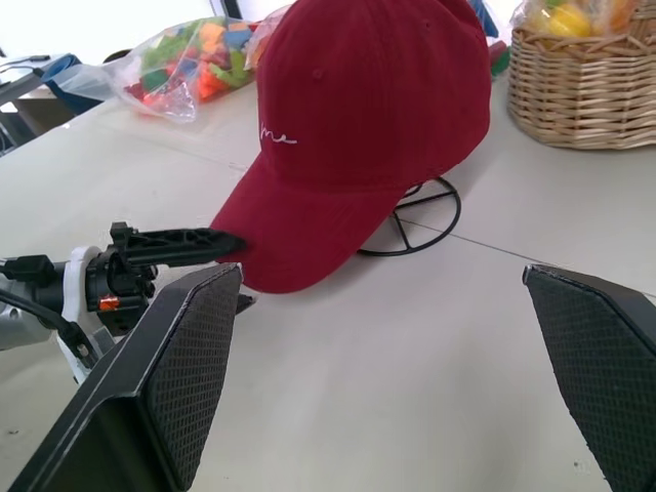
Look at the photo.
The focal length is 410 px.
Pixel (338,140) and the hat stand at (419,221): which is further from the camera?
the hat stand at (419,221)
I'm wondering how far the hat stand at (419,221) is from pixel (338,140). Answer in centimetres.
14.0 cm
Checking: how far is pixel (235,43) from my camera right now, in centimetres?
72.7 cm
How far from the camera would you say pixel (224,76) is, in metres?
0.705 m
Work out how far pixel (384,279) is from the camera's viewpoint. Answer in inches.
13.2 in
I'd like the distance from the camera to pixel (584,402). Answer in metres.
0.079 m
